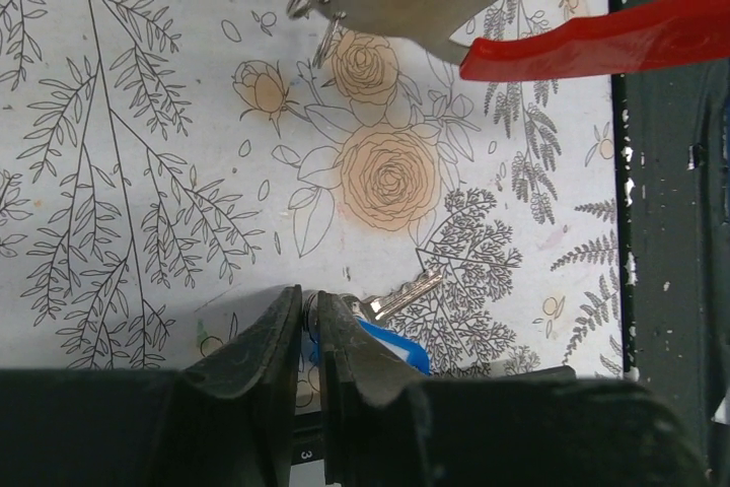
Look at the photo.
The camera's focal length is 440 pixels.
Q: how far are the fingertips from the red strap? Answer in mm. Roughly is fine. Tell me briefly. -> 119 mm in a straight line.
